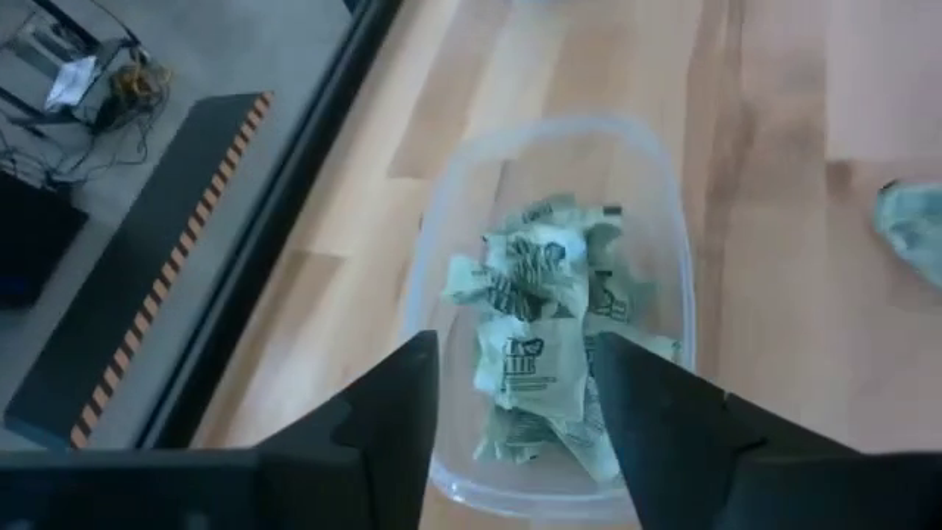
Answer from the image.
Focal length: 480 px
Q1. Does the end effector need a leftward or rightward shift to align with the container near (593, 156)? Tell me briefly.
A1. Should be right.

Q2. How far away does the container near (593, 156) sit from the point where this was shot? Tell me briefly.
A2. I'd say 23.8 cm.

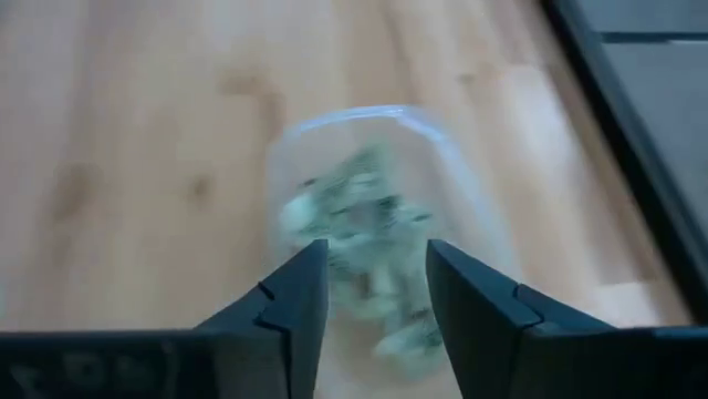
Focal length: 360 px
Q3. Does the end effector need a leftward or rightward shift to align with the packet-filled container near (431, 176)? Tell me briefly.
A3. Should be right.

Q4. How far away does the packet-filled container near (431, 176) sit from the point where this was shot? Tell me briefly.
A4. I'd say 22.8 cm.

